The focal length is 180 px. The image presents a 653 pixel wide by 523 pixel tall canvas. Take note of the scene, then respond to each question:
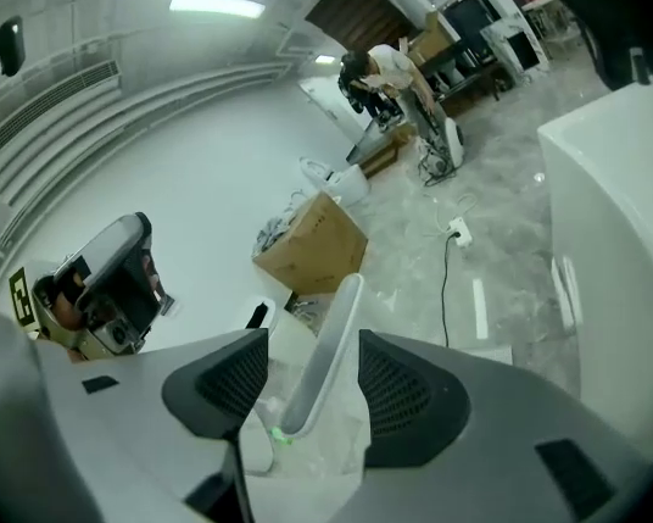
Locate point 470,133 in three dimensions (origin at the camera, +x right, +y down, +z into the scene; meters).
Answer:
(1.520, -1.255, 1.373)

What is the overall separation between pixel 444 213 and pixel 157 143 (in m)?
2.746

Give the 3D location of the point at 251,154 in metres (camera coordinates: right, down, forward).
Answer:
(-0.924, -1.326, 1.945)

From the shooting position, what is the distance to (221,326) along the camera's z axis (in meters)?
1.449

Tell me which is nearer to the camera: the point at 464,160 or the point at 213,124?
the point at 464,160

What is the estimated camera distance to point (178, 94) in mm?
1129

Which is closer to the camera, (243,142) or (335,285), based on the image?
(335,285)

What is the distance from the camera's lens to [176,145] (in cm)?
137.2

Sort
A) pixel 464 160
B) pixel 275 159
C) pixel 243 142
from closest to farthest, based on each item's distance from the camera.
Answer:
pixel 464 160
pixel 243 142
pixel 275 159

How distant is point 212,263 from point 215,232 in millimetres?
310

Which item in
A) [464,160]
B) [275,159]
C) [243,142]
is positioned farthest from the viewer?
[275,159]

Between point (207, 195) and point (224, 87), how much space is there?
172.0cm

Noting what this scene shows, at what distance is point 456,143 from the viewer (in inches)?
45.32

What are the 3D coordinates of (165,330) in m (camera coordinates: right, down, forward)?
(-1.286, 0.603, 1.152)

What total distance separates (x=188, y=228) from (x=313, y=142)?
2.425m

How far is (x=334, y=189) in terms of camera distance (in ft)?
7.713

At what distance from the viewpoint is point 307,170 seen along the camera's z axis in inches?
90.96

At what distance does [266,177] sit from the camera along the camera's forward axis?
6.615ft

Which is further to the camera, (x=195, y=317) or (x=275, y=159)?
(x=275, y=159)

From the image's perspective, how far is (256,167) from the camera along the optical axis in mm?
1957

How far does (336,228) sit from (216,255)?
3.690 ft

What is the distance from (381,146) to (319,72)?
3.625 meters

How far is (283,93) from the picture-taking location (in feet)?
8.384
